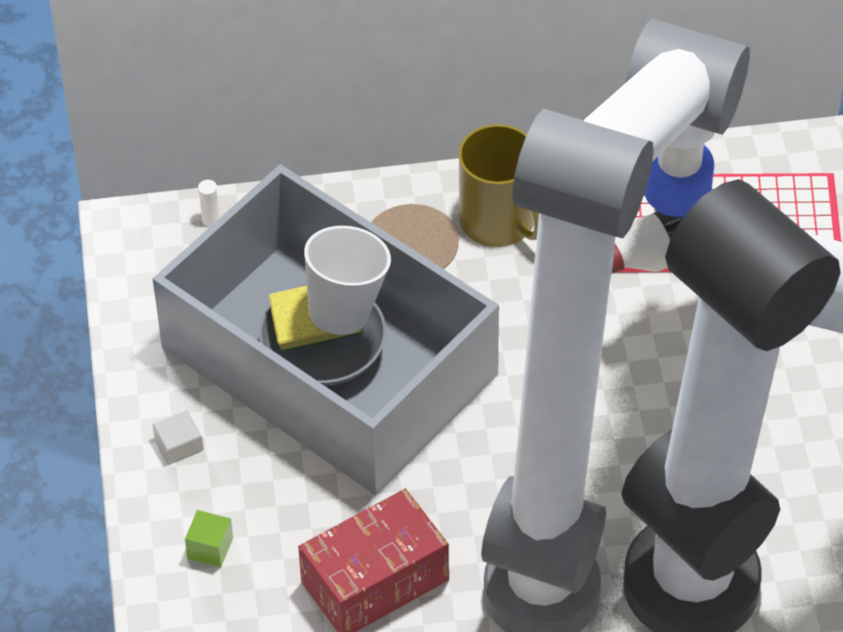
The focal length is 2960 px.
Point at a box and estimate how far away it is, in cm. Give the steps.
Location: (374, 562)
Endpoints: (311, 597), (436, 528)
Size in the image = √((436 - 311)² + (597 - 528)²) = 143 px
Physical size ≈ 14.3 cm
Distance = focal length × physical size / size in the image = 2960 × 14.3 / 143 = 296.0 cm
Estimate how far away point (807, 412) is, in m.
3.096
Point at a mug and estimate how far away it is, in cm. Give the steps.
Location: (492, 187)
Endpoints: (484, 126), (503, 245)
Size in the image = √((503 - 484)² + (245 - 126)²) = 121 px
Physical size ≈ 13.2 cm
Distance = focal length × physical size / size in the image = 2960 × 13.2 / 121 = 322.9 cm
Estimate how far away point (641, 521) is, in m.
3.016
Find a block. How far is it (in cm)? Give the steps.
Location: (208, 538)
Endpoints: (202, 562), (215, 514)
Size in the image = √((215 - 202)² + (562 - 514)²) = 50 px
Physical size ≈ 5.0 cm
Distance = focal length × physical size / size in the image = 2960 × 5.0 / 50 = 296.0 cm
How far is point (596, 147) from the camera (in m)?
2.503
